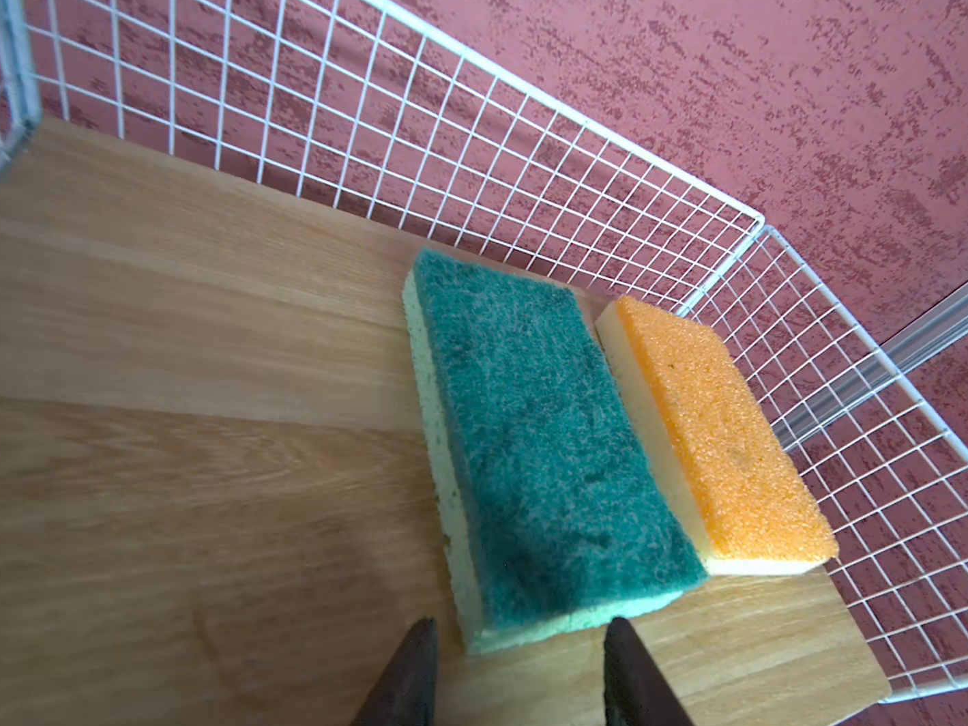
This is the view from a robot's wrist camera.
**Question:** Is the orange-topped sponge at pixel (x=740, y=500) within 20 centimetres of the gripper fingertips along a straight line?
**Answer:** yes

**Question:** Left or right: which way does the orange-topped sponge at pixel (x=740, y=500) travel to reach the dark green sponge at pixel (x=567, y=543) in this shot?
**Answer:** left

